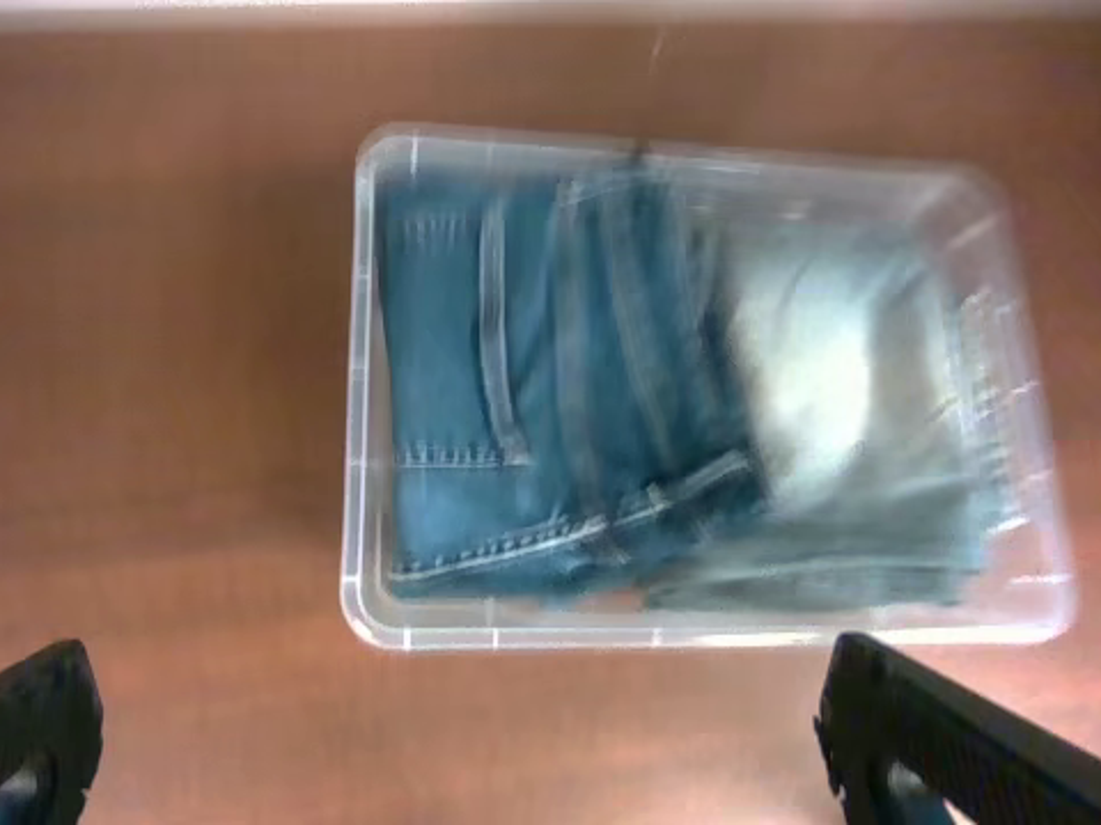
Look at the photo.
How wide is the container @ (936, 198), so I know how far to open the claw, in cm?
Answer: 28.7 cm.
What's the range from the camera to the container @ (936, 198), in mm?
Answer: 474 mm.
